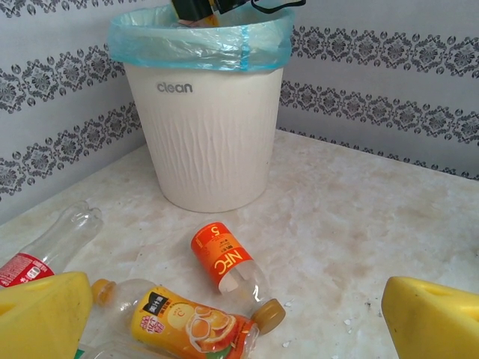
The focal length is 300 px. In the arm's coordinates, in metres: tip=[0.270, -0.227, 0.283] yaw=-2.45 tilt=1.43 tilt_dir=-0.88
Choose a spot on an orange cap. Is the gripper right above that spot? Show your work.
Orange cap: at (102, 288)
Going straight down, the gripper lands: below the image
Offset right in the image ≈ -0.168 m
Offset up in the image ≈ 0.162 m
Image right, in the arm's axes = (cos(yaw), sin(yaw)) = (cos(-2.45), sin(-2.45)) = (-0.770, -0.638)
Image up, in the arm's axes = (-sin(yaw), cos(yaw)) = (0.638, -0.770)
Move = offset right * image right + offset up * image up = -0.168 * (-0.770, -0.638) + 0.162 * (0.638, -0.770) = (0.233, -0.018) m
Target = tip + move = (0.270, -0.227) + (0.233, -0.018) = (0.503, -0.245) m
Length of the move = sqrt(0.233^2 + (-0.018)^2) = 0.234 m
Lined up (within 0.02 m)? 0.234 >= 0.02, so no
